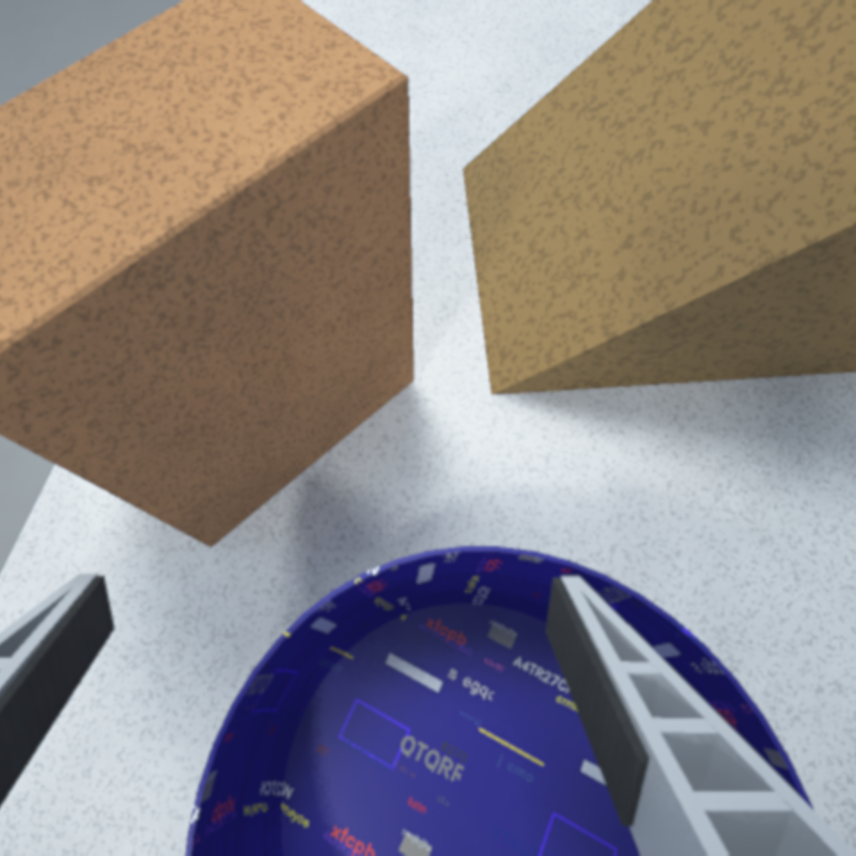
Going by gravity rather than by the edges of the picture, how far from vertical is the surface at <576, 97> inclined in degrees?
43 deg
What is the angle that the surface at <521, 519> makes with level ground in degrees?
0 deg
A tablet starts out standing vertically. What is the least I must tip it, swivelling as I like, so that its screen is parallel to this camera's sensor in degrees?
68 deg
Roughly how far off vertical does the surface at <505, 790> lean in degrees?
90 deg
